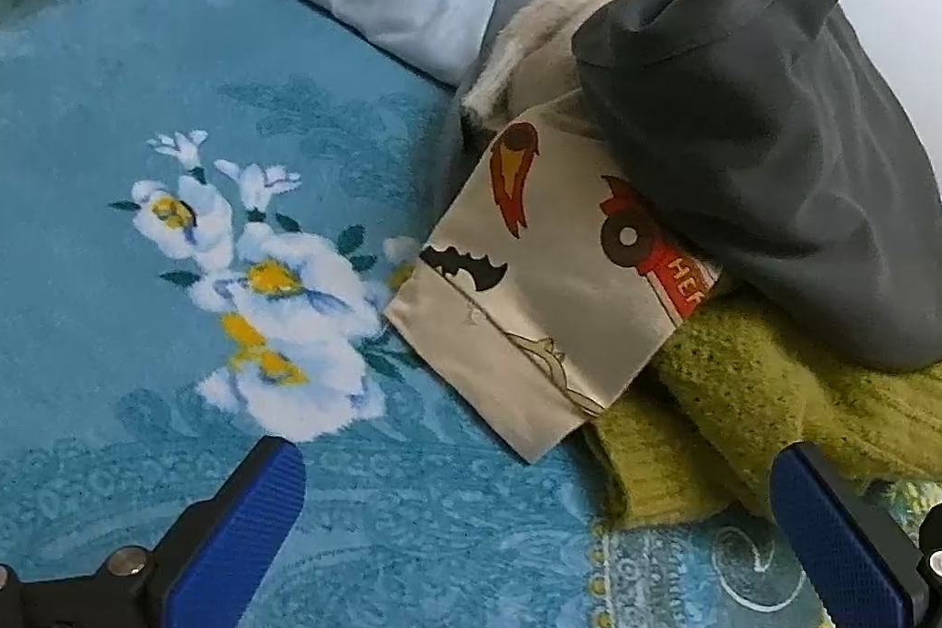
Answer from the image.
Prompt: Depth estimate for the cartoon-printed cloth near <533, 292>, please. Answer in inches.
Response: The range from the camera to the cartoon-printed cloth near <533, 292> is 9.9in.

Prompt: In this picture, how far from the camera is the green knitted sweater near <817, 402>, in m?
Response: The depth of the green knitted sweater near <817, 402> is 0.240m.

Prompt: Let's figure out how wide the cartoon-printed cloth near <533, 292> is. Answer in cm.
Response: In reality, the cartoon-printed cloth near <533, 292> is 11.9cm wide.

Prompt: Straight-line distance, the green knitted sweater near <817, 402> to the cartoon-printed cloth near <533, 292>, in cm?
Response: The distance of the green knitted sweater near <817, 402> from the cartoon-printed cloth near <533, 292> is about 14.6cm.

